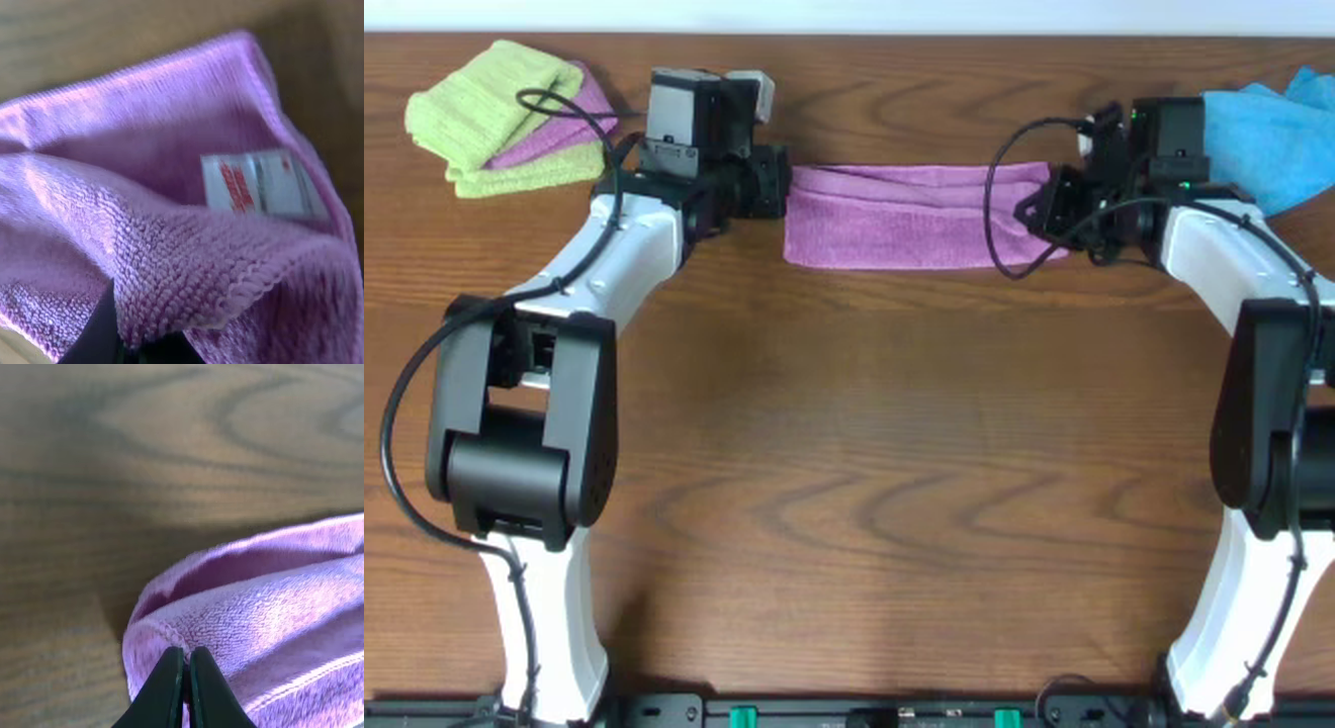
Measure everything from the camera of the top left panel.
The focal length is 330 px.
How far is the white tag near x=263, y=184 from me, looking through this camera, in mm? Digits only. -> 111
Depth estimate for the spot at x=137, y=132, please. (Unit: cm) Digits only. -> 13.5
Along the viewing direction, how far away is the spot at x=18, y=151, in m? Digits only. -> 0.166
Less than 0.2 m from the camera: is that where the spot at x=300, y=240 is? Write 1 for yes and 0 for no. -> 1
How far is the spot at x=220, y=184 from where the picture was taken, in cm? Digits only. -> 11.7
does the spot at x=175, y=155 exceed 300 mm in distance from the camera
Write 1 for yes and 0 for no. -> 0
